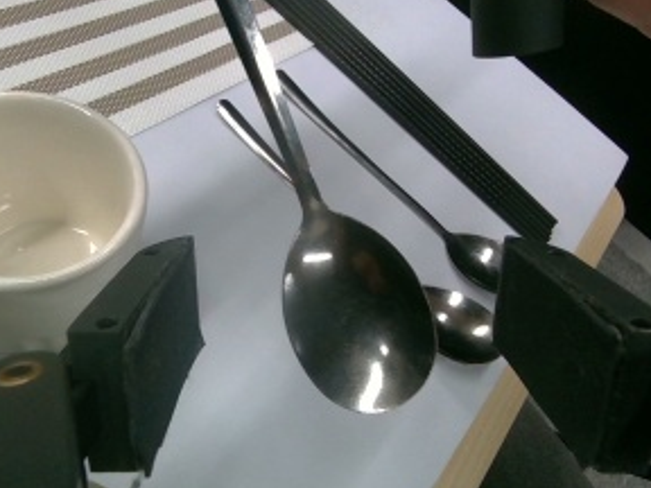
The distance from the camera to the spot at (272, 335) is 208 mm.
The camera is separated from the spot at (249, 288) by 214 mm.
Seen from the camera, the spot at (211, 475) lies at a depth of 174 mm.
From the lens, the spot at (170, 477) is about 168 mm away.
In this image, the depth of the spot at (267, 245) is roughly 228 mm.
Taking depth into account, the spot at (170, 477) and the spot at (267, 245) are 104 mm apart.
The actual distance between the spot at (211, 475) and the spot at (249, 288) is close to 76 mm.
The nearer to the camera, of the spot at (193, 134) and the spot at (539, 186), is the spot at (193, 134).
